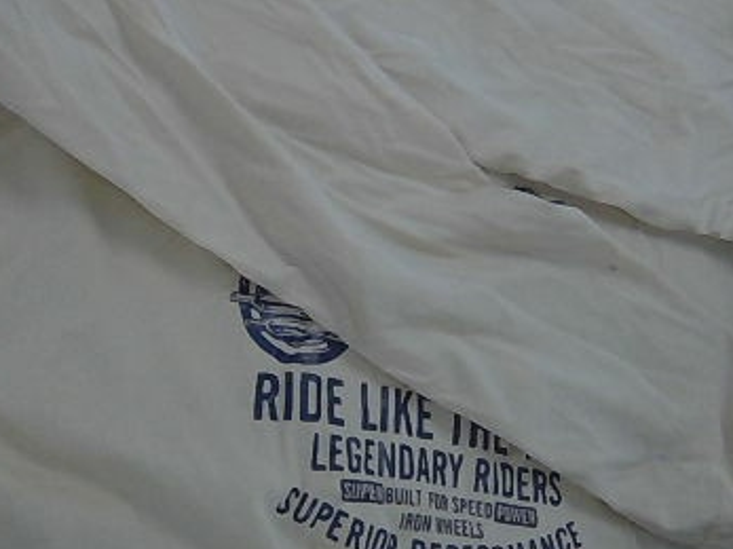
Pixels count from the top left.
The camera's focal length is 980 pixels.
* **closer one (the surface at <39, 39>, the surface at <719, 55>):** The surface at <39, 39>
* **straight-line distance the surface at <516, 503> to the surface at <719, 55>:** 241 mm
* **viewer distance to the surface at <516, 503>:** 378 mm
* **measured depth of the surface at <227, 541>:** 318 mm
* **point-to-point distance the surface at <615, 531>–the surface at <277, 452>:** 149 mm
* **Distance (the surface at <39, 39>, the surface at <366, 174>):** 128 mm
